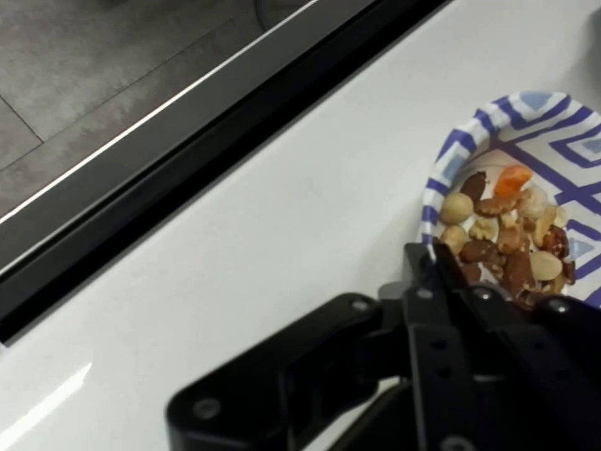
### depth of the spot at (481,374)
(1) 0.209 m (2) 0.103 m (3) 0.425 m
2

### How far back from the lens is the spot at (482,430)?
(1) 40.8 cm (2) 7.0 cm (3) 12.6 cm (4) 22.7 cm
2

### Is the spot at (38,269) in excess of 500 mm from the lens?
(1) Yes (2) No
2

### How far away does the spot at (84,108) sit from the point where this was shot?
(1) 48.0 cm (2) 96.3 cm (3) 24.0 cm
2

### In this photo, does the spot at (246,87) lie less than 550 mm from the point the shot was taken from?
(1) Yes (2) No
1

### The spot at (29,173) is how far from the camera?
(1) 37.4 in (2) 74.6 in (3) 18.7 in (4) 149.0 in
1

